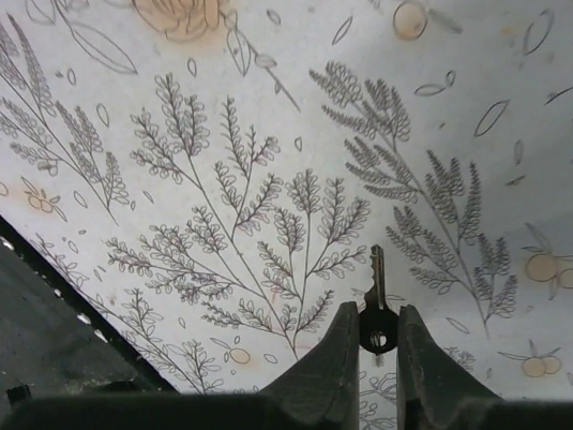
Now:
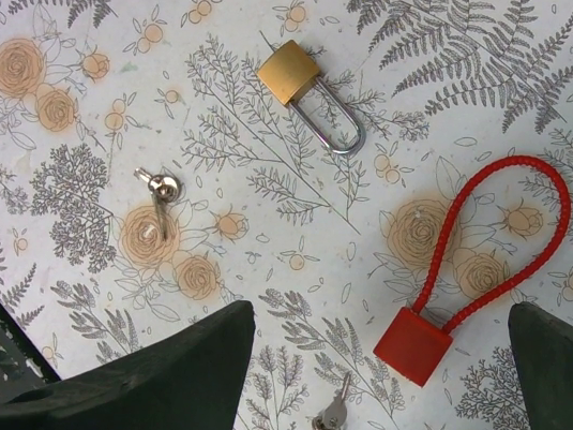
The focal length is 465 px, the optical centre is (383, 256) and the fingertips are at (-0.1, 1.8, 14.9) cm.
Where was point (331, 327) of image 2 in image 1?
[439, 172]
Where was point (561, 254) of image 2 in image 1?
out of view
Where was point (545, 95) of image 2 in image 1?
out of view
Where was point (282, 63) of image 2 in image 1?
out of view
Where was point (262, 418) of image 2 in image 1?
[281, 273]
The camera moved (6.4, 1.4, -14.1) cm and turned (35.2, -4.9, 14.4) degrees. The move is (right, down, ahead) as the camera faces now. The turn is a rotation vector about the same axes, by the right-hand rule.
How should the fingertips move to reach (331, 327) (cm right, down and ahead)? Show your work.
Match in image 1: (439, 172)
Lens distortion: small
Without the rotation = (439, 172) rotated by (-35.2, 4.9, -14.4) degrees = (501, 451)
Shift in x = 501 − 331 = 170 px
Pixels from centre = 501 − 383 = 118 px
Depth = (focal length × move right − pixels from centre × move ahead) / shift = (465 × 6.4 − 118 × (-14.1)) / 170 = (2976 − (-1663.8)) / 170 = 4639.8 / 170 = 27.3 cm
Right of the camera = (x − centre x) × depth / focal length = (331 − 383) × 27.3 / 465 = -3.1 cm
Down from the camera = (y − centre y) × depth / focal length = (327 − 256) × 27.3 / 465 = 4.2 cm
Offset = (right, down, depth) − fingertips = (-3.1, 4.2, 27.3) − (-0.1, 1.8, 14.9) = (-3.0, 2.4, 12.4) cm
Between the fingers? no
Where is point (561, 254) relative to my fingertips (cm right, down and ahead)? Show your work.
Match in image 1: out of view, so can't triangulate
Depth ≈ 25.7 cm
Right of the camera = (x − centre x) × depth / focal length = (561 − 383) × 25.7 / 465 = 9.8 cm
Down from the camera = (y − centre y) × depth / focal length = (254 − 256) × 25.7 / 465 = -0.1 cm
Offset = (right, down, depth) − fingertips = (9.8, -0.1, 25.7) − (-0.1, 1.8, 14.9) = (9.9, -1.9, 10.8) cm
Between the fingers? no
